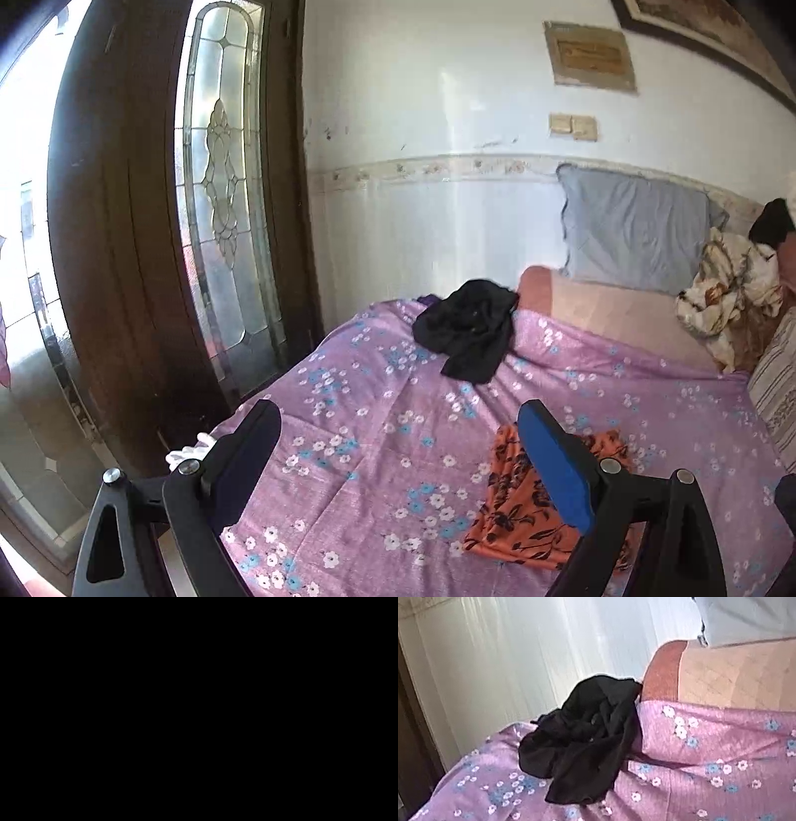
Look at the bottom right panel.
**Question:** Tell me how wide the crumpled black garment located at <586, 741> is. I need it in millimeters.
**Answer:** ~280 mm.

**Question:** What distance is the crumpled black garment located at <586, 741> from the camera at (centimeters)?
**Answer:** ~92.4 cm.

